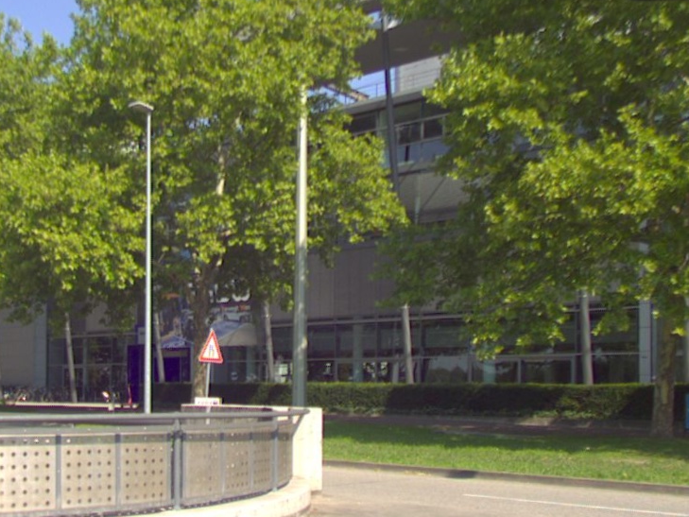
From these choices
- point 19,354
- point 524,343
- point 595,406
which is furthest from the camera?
point 19,354

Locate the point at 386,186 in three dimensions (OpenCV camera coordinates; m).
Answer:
(1.25, -2.29, 32.96)

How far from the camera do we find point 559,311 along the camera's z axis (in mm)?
20912

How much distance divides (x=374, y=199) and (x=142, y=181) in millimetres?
8798

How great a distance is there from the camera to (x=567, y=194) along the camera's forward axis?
1946 centimetres

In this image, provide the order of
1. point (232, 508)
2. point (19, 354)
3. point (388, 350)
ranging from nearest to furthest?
point (232, 508) < point (388, 350) < point (19, 354)

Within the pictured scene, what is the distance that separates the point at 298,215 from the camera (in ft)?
99.6

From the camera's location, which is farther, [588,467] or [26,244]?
[26,244]

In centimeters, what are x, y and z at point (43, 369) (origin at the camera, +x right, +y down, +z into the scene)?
(-2189, 772, 6621)

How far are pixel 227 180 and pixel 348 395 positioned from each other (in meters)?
11.7

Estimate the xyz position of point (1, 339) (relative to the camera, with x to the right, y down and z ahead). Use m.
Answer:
(-25.36, 5.68, 67.03)

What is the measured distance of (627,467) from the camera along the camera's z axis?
62.9ft

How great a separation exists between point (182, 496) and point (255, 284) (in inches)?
1258

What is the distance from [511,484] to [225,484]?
9.64m

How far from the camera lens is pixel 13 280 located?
28.8m

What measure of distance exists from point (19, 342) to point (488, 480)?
180 ft

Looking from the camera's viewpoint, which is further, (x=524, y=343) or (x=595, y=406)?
(x=595, y=406)

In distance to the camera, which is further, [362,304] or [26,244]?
[362,304]

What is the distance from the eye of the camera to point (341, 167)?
32499 mm

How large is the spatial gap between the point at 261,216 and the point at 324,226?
8856 mm

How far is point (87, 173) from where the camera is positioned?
2599cm

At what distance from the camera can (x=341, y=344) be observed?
6035 cm

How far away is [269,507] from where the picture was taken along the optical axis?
830cm
